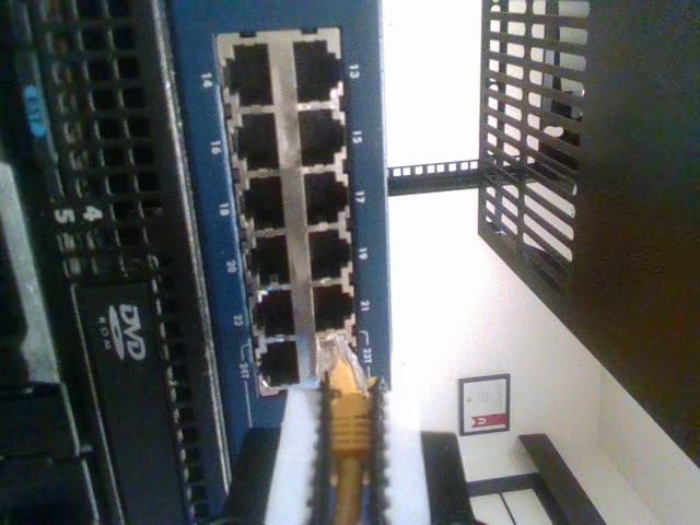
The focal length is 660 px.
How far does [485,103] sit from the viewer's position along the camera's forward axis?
23.76 inches

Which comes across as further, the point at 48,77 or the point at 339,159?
the point at 339,159

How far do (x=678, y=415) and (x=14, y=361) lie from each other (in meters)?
0.298

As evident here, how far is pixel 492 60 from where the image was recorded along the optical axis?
58.2 cm

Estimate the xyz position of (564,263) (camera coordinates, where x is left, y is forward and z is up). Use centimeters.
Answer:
(-13.8, 44.6, -0.2)

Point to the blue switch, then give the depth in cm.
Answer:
[196,131], 14.4 cm

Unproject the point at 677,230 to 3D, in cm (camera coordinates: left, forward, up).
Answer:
(-14.9, 31.2, 1.4)

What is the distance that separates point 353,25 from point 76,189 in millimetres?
67

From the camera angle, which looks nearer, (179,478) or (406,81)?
(179,478)

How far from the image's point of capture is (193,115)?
0.143m

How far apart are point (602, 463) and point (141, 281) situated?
4.268 m

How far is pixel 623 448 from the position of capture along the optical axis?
3.748 metres

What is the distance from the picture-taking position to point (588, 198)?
0.398 meters

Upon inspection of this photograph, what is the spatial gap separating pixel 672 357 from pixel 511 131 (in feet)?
0.852

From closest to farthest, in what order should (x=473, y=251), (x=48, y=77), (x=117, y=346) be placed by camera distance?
(x=48, y=77), (x=117, y=346), (x=473, y=251)

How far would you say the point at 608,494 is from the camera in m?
3.753

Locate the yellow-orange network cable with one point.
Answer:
(348,431)

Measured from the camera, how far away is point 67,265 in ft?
0.459

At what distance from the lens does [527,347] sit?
3757 millimetres
